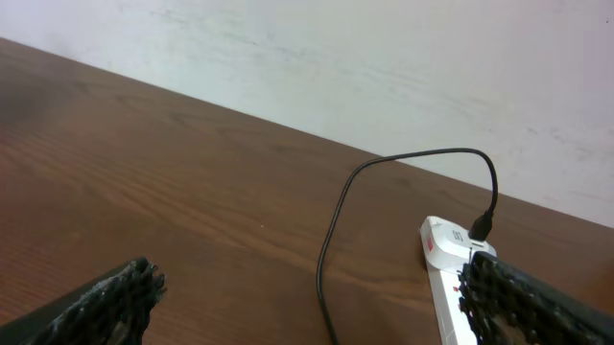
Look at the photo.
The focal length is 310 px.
Need depth of the pale wall @ (x=385, y=66) from the camera. Roughly is fine. Write numbers in words.
Five hundred forty-three millimetres.
Let me know the depth of the socket @ (x=449, y=273). Roughly is fine. Write numbers in words.
Three hundred thirty millimetres.
Estimate, in the real 3D scene, the distance from the socket @ (x=449, y=273) to the surface at (x=452, y=266). Roughly is fine. Write numbers in words.
Nine millimetres.
How far into the scene is the surface at (x=152, y=208), counting from the camera? Roughly is fine. Write numbers in words.
Three hundred forty-six millimetres.
How far does the surface at (x=255, y=240) sit from the pale wall @ (x=385, y=66)? Roughly is fine. Write numbers in words.
Three hundred eighty-two millimetres.
how far away is the surface at (x=452, y=266) from the camera in this shot
Roughly is fine. Write numbers in words.
Three hundred twenty-six millimetres.
